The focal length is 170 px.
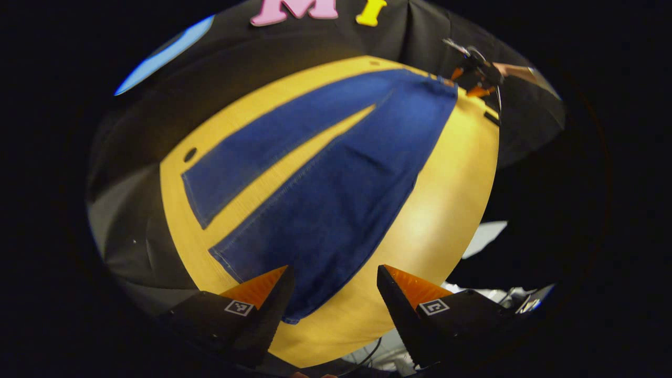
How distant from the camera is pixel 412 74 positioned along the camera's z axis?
1.460ft

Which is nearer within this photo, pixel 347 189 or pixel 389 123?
pixel 347 189

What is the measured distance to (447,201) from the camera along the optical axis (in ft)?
0.768

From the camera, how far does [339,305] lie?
0.590 ft

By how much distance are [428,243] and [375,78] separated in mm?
548

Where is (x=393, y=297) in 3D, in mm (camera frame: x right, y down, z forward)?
(39, 82, 85)

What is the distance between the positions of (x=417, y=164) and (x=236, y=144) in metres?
0.376

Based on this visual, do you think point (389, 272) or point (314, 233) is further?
point (314, 233)

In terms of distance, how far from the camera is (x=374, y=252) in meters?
0.212

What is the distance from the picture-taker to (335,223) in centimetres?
23.1

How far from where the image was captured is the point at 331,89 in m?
0.389

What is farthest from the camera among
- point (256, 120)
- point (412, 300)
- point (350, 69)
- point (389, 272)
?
point (350, 69)

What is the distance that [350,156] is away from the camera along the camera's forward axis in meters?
0.279

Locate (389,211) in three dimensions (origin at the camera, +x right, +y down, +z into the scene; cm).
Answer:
(7.8, 3.5, 23.3)

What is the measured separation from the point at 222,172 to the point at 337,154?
0.235 meters

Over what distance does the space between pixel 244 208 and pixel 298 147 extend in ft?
0.511

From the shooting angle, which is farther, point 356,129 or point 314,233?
point 356,129

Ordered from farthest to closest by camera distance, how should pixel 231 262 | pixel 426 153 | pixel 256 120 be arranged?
1. pixel 256 120
2. pixel 426 153
3. pixel 231 262

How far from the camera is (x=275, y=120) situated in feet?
1.104

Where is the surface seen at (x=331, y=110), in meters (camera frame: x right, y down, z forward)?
(-0.009, -0.208, 0.339)

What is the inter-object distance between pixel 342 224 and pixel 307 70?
636mm

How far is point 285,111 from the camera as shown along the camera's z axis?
35.2cm

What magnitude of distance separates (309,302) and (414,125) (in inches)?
16.21
